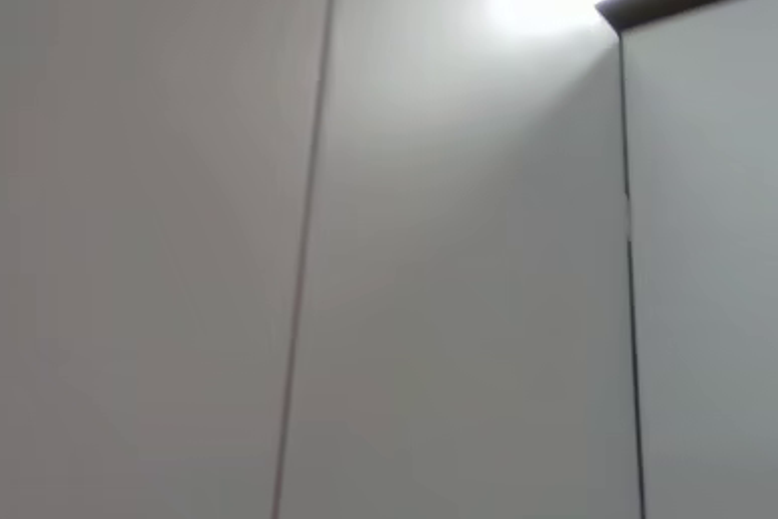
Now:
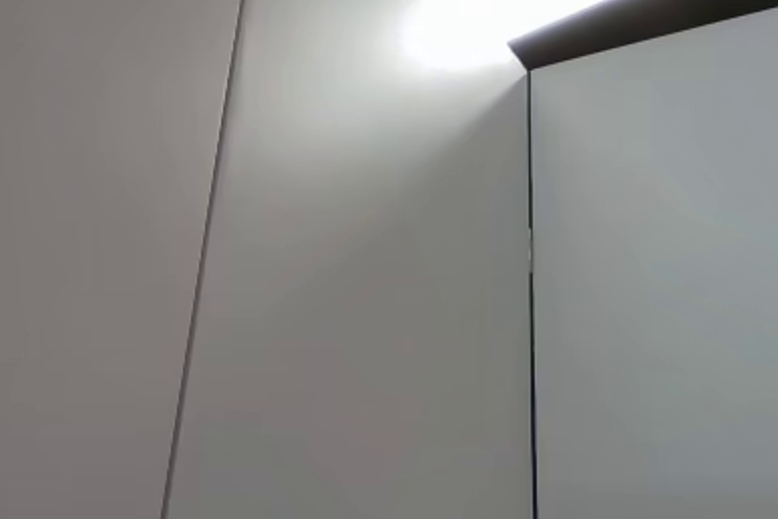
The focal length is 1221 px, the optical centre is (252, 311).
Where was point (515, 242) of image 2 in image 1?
[610, 207]
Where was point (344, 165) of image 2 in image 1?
[435, 142]
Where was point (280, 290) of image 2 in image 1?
[376, 267]
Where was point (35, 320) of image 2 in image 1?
[147, 307]
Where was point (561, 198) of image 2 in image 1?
[656, 161]
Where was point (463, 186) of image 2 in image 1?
[555, 154]
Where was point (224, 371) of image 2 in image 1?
[324, 347]
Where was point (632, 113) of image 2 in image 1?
[726, 73]
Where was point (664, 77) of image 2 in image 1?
[758, 35]
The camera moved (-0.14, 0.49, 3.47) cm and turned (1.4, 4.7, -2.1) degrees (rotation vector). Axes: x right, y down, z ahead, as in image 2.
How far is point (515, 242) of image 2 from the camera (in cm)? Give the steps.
In image 1: (610, 207)
Lens distortion: small
Corrected for the turn = (610, 207) rotated by (-1.4, -4.7, 2.1) degrees = (506, 250)
Shift in x = 506 - 515 = -9 px, too small to triangulate
Depth ≈ 105.2 cm
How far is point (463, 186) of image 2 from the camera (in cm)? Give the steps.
In image 1: (555, 154)
Lens distortion: small
Corrected for the turn = (555, 154) rotated by (-1.4, -4.7, 2.1) degrees = (455, 196)
Shift in y = 196 - 186 = 10 px
Pixels from centre = 196 - 311 = -115 px
Depth = (focal length * move down - pixels from centre * move ahead) / shift = (1221 * 0.49 - (-115) * 3.47) / 10 = (598.29 - (-399.05)) / 10 = 997.34 / 10 = 99.7 cm
